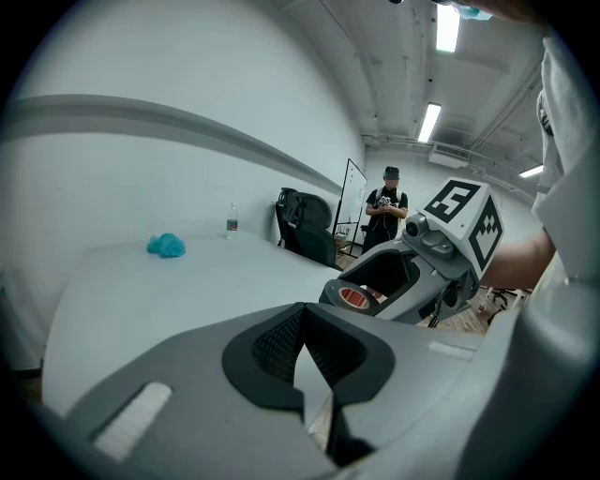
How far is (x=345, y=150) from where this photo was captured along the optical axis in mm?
2389

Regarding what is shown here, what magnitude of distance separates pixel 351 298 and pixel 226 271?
0.487 meters

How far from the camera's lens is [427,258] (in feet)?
0.374

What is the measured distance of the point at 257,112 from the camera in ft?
2.825

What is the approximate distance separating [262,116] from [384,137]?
11.012 feet

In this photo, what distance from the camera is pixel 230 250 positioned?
666 millimetres

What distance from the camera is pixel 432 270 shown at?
102 millimetres

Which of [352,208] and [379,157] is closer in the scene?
[352,208]

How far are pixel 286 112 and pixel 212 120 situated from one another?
2.486 ft

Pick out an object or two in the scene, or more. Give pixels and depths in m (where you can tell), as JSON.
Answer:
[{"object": "tape", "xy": [354, 296], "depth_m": 0.154}, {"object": "person", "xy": [387, 206]}]

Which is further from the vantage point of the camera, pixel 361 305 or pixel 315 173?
pixel 315 173

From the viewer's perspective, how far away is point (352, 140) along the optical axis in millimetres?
2563

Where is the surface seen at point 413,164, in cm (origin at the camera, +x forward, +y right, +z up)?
(305.5, 305.7, 201.4)

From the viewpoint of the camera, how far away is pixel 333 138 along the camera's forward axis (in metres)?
1.919

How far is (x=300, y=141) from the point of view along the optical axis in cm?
136.2

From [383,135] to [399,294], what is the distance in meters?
4.071

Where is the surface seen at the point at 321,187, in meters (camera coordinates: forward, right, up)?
(2.212, 0.294, 0.804)
